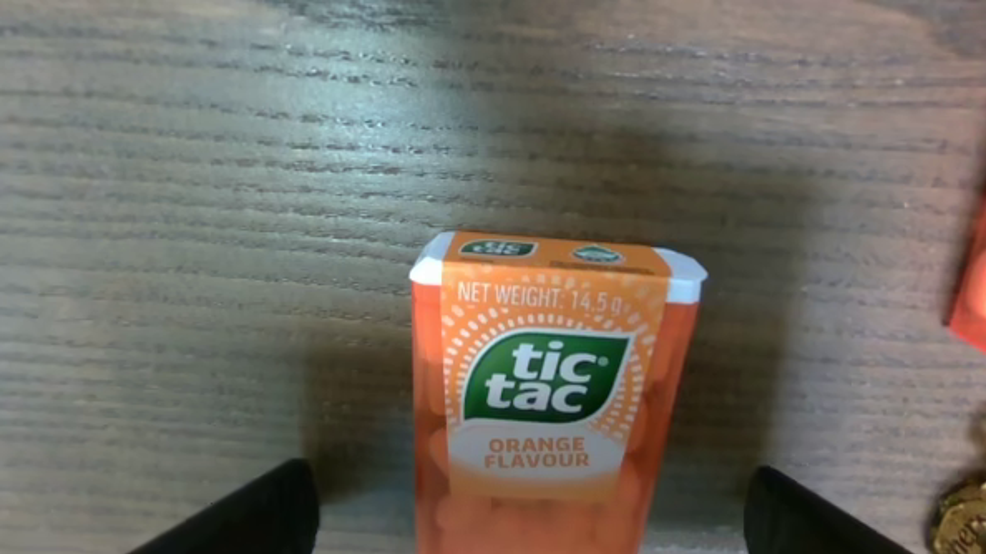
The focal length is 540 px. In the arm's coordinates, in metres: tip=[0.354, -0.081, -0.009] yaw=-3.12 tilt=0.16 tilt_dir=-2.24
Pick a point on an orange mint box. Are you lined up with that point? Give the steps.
Orange mint box: at (556, 417)
Spot straight below the gripper: (521, 499)
Error right in the picture ≈ 0.005 m
Error up in the picture ≈ 0.024 m
Picture right, in the arm's axes = (cos(yaw), sin(yaw)) = (cos(-3.12), sin(-3.12)) = (-1.000, -0.022)
Picture up, in the arm's axes = (-sin(yaw), cos(yaw)) = (0.022, -1.000)
Move = error right × picture right + error up × picture up = 0.005 × (-1.000, -0.022) + 0.024 × (0.022, -1.000) = (-0.004, -0.024) m
New position = tip + move = (0.354, -0.081) + (-0.004, -0.024) = (0.350, -0.105) m
Length of the move = √((-0.004)² + (-0.024)²) = 0.024 m
Lined up (within 0.02 m)? 0.024 ≥ 0.02, so no
